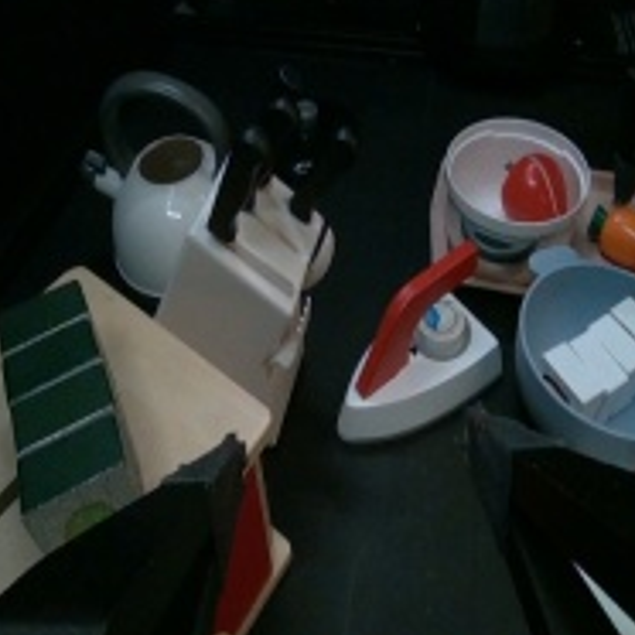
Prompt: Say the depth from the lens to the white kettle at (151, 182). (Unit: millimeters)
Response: 451 mm.

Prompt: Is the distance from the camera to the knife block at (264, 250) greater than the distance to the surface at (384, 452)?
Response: No.

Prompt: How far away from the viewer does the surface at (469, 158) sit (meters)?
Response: 0.474 m.

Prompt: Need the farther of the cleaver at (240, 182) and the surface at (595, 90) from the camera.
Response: The surface at (595, 90).

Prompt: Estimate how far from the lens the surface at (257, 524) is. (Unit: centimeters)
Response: 26.9 cm.

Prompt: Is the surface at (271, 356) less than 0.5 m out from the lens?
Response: Yes.

